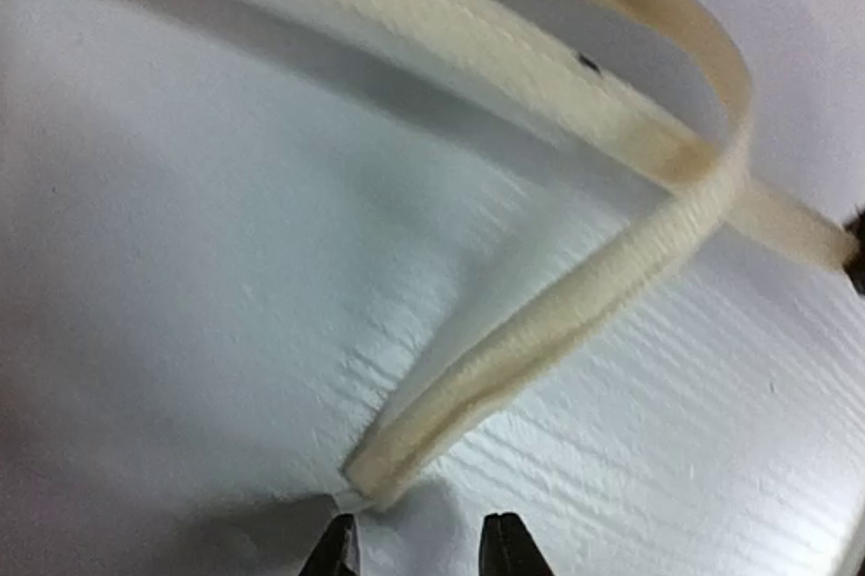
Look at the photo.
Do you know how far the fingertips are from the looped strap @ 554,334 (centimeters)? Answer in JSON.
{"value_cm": 4.4}

